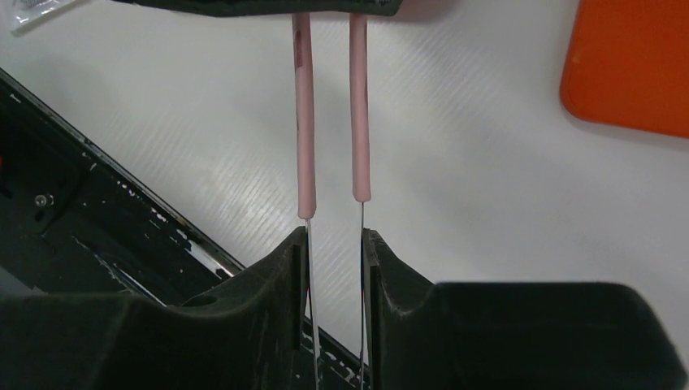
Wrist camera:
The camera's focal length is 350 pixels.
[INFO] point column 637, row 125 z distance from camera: 10 inches
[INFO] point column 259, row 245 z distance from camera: 11 inches
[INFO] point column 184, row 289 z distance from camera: 11 inches
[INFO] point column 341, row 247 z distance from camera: 11 inches
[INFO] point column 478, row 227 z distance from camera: 11 inches
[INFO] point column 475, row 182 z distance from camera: 11 inches
